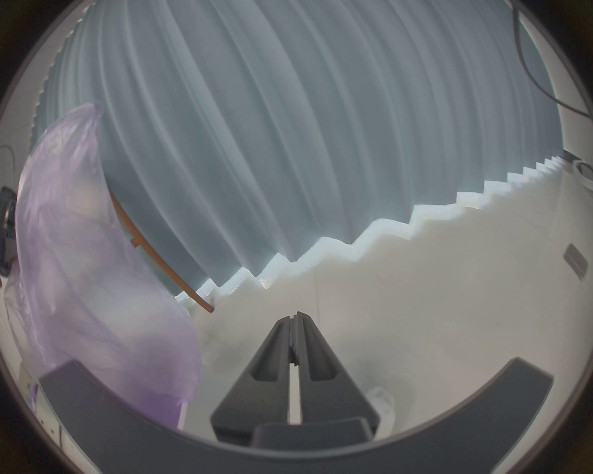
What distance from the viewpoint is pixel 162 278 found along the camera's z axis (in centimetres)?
65.7

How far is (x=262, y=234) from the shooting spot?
57.1 centimetres

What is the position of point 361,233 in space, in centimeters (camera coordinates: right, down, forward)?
(21.6, -1.5, 50.2)

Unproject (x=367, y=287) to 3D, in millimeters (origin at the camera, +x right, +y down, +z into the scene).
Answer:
(184, 127, 379)

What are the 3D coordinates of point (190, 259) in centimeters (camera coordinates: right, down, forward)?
(-47.1, 9.9, 63.4)

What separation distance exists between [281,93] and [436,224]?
0.59 meters

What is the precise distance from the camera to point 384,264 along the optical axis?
16.05 inches

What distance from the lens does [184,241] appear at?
533 mm

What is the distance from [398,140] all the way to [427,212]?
27.3cm

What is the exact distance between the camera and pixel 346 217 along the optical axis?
18.79 inches

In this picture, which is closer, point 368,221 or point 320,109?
point 320,109

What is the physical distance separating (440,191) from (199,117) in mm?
807

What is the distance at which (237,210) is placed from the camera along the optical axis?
50.2cm

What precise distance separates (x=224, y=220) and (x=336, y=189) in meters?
0.36

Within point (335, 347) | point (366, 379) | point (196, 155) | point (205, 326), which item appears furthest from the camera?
point (205, 326)

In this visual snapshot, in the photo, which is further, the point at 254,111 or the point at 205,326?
the point at 205,326

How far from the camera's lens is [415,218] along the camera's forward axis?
18.44 inches

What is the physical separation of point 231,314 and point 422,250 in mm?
645

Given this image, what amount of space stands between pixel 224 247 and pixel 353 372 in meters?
0.60

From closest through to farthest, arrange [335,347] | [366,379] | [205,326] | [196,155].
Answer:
[366,379]
[335,347]
[196,155]
[205,326]

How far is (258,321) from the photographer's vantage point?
44.5cm

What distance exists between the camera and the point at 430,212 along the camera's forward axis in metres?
0.45
